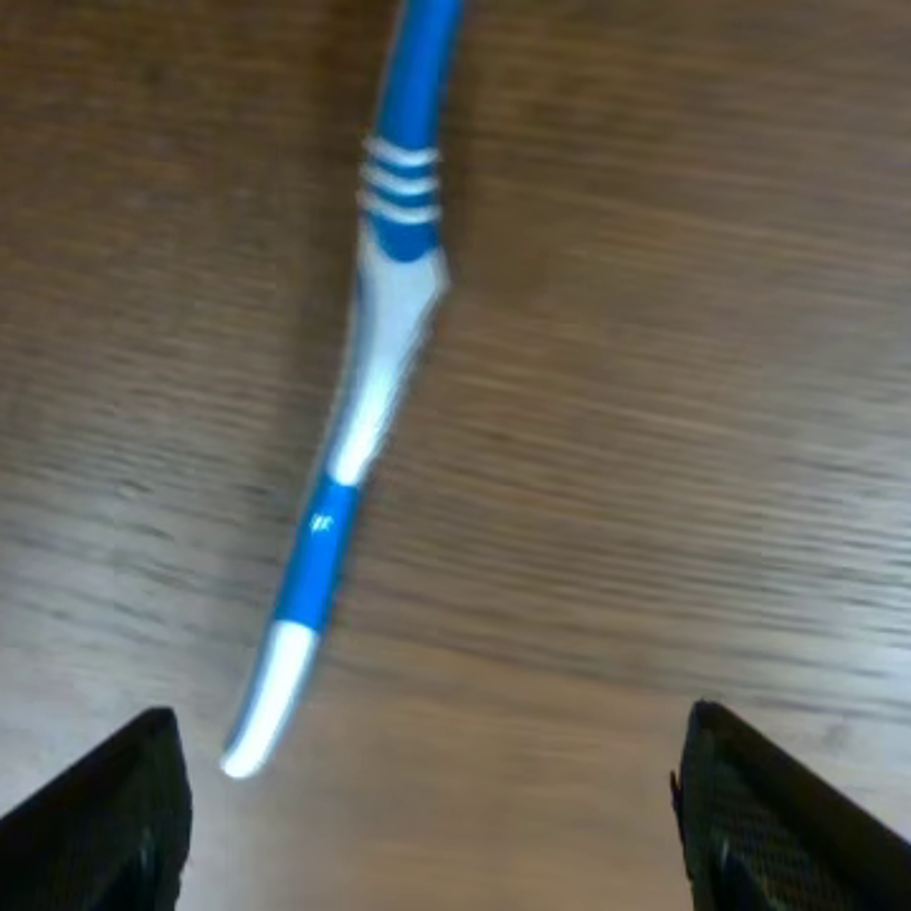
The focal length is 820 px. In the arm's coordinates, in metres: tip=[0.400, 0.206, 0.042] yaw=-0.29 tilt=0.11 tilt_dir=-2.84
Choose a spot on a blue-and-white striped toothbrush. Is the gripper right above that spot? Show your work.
Blue-and-white striped toothbrush: at (401, 279)
Where the gripper would land: (462, 505)
Error right in the picture ≈ -0.008 m
Error up in the picture ≈ 0.043 m
Picture right, in the arm's axes = (cos(yaw), sin(yaw)) = (cos(-0.29), sin(-0.29)) = (0.958, -0.286)
Picture up, in the arm's axes = (-sin(yaw), cos(yaw)) = (0.286, 0.958)
Move = error right * picture right + error up * picture up = -0.008 * (0.958, -0.286) + 0.043 * (0.286, 0.958) = (0.005, 0.043) m
Goal = tip + move = (0.400, 0.206) + (0.005, 0.043) = (0.405, 0.249) m
Length of the move = sqrt(0.005^2 + 0.043^2) = 0.043 m
Lined up (within 0.02 m)? 0.043 >= 0.02, so no
